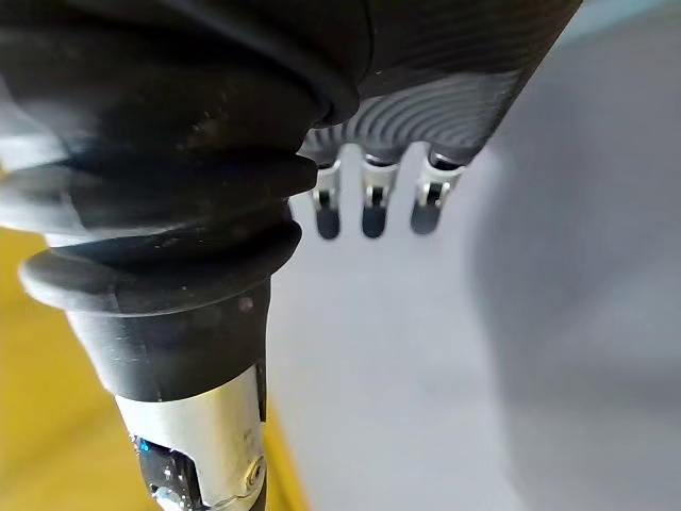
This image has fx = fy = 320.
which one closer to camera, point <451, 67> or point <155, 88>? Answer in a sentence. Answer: Point <155, 88> is nearer the lens.
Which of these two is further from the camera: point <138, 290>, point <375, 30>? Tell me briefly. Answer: point <375, 30>
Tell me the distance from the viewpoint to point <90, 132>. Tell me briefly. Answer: Looks like 3.4 inches.
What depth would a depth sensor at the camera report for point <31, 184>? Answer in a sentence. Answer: The depth is 3.3 inches.
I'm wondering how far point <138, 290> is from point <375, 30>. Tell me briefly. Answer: Best guess: 4.1 inches.
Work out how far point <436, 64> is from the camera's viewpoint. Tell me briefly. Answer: 4.6 inches, roughly.
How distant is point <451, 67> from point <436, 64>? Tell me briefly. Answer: About 0.3 inches apart.
